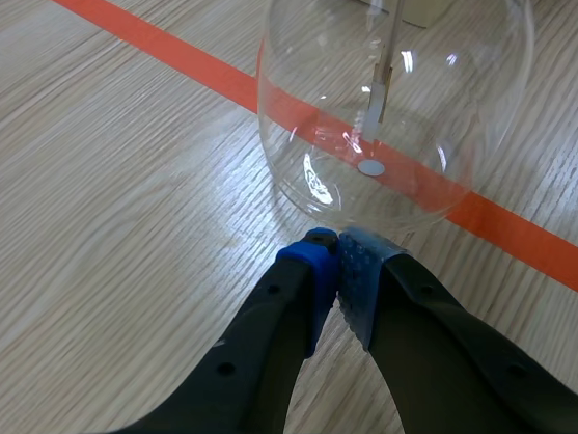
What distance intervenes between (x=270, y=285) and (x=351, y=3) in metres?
0.205

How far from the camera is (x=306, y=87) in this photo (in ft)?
0.693

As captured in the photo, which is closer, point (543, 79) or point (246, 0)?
point (543, 79)

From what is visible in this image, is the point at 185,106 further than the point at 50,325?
Yes

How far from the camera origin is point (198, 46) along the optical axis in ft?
0.776

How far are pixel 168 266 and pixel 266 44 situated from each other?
0.456ft

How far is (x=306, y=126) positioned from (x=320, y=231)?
68 mm

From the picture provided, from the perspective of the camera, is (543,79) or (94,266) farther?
(543,79)

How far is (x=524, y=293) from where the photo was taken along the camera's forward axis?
15.5 cm

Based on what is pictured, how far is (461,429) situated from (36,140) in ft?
0.719

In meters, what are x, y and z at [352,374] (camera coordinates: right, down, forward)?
(0.023, 0.057, 0.144)

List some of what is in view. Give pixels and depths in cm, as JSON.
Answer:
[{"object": "flask", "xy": [396, 97], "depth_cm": 20.6}]

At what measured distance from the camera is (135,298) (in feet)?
0.533

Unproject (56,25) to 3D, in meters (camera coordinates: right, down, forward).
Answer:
(-0.140, -0.115, 0.253)

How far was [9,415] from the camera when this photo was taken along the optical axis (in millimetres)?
144

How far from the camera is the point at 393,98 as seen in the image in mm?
207

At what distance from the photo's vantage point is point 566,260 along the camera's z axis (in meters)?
0.161

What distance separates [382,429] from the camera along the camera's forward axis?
0.441ft
